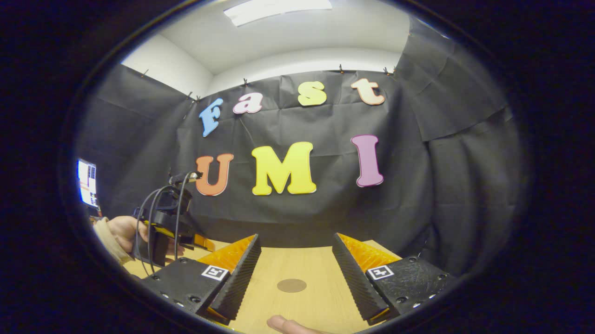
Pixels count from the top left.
From where this photo was taken, how far away is the surface at (278, 73)?
(a) 41 inches
(b) 79 inches
Answer:
(a) 41 inches
From where this photo was taken, how far away is the surface at (175, 139)?
(a) 37 inches
(b) 23 inches
(c) 15 inches
Answer:
(a) 37 inches
From where this photo was taken, how far away is the surface at (340, 155)?
(a) 91 inches
(b) 52 inches
(c) 29 inches
Answer:
(c) 29 inches
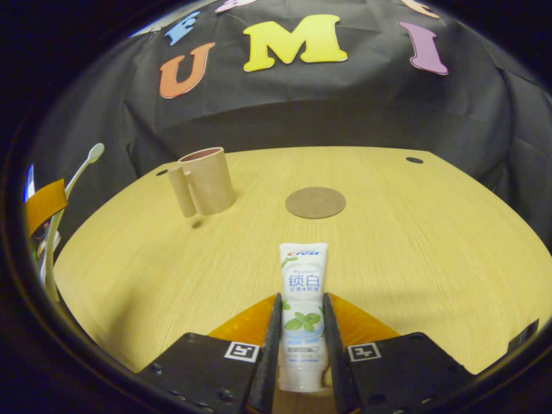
From where this photo was taken, how far away is the surface at (208, 276)?
(a) 15 inches
(b) 5 inches
(c) 11 inches
(d) 7 inches
Answer:
(d) 7 inches
From where this photo was taken, how far away is the coaster at (314, 202)?
(a) 11 inches
(b) 6 inches
Answer:
(a) 11 inches
From where this photo was taken, how far away is the white toothpaste tube at (302, 273)?
(a) 22 inches
(b) 5 inches
(c) 9 inches
(d) 14 inches
Answer:
(b) 5 inches
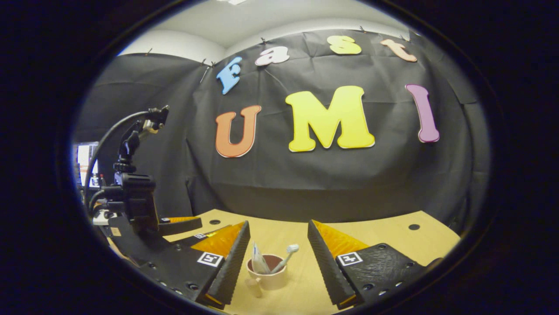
From where this photo was taken, how far away is the wooden desktop at (376, 236)?
(a) 2 inches
(b) 13 inches
(c) 3 inches
(d) 7 inches
Answer:
(b) 13 inches
From where this photo was taken, how far away is the surface at (386, 208)?
(a) 16 inches
(b) 32 inches
Answer:
(a) 16 inches
From where this photo was taken, how far away is the surface at (284, 107)?
(a) 24 inches
(b) 14 inches
Answer:
(a) 24 inches
